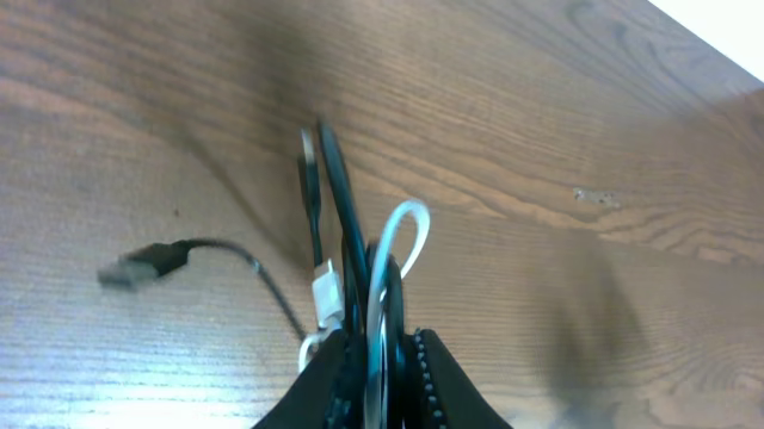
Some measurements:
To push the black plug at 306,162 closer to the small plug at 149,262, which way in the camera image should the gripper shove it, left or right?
left
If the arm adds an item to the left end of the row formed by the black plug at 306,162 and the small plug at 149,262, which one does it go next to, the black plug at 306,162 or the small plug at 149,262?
the small plug
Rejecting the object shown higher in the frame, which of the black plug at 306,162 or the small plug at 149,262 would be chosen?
the small plug
